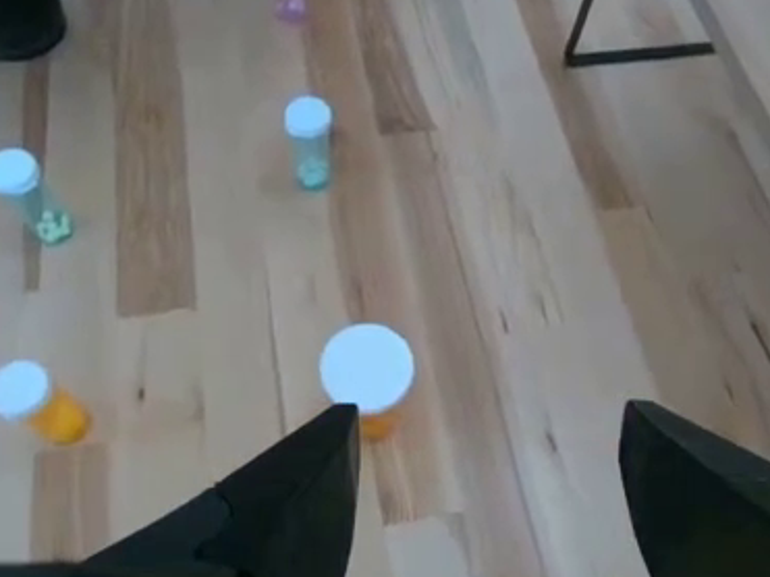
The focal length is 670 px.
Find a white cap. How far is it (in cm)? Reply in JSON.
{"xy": [368, 368], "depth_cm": 32.3}
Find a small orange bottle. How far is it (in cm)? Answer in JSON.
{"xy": [28, 397], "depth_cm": 30.8}
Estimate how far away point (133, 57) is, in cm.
48.2
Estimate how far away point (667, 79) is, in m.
0.52
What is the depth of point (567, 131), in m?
0.49
